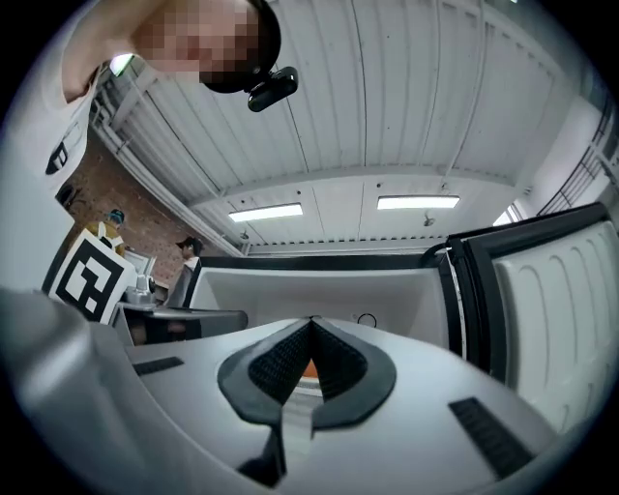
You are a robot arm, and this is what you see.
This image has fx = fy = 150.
Answer this for the image: the spot at x=378, y=216 closer to the camera than the spot at x=319, y=225? Write 1 for yes and 0 for no.
Answer: 1
Let me know how far beyond the spot at x=266, y=273 the spot at x=267, y=178 sits along the viewing direction. In metres, please. Tell me briefly.
Answer: Around 1.71 m, I think.
Tell me how far into the scene the spot at x=243, y=253 sits, measured from the camera. In metres, please. Answer in a sentence.
Answer: Its depth is about 3.64 m.
Judging from the image, how far is the spot at x=378, y=216 from the spot at x=386, y=236 in metres? Tell me briefly.
Answer: About 0.77 m apart.
